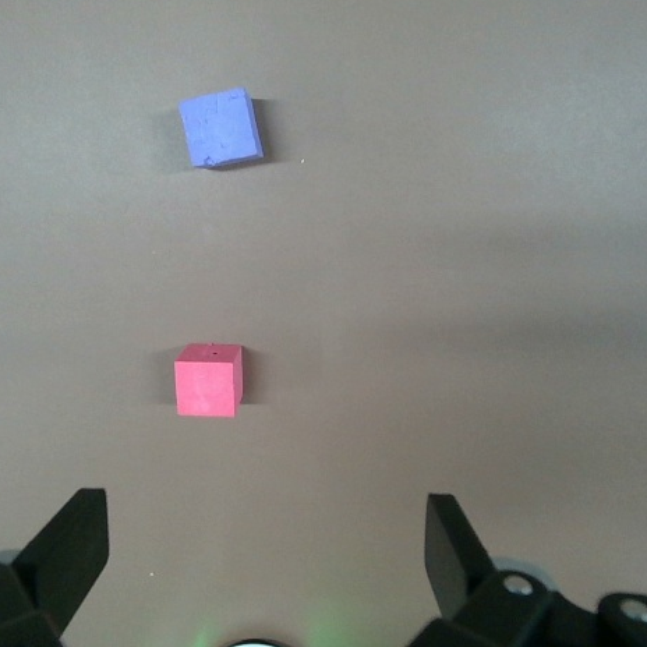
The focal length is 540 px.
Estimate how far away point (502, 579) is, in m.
0.108
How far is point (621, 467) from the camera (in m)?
0.616
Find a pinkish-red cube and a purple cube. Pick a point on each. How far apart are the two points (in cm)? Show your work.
Pinkish-red cube: pixel (209, 382), depth: about 54.8 cm
Purple cube: pixel (221, 128), depth: about 48.9 cm
Offset in the image plane: about 23.7 cm
Depth offset = 54.8 - 48.9 = 5.9 cm
Total distance = sqrt(offset in the image plane^2 + depth offset^2) = sqrt(23.7^2 + 5.9^2) = 24.4 cm
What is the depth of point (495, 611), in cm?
9.8
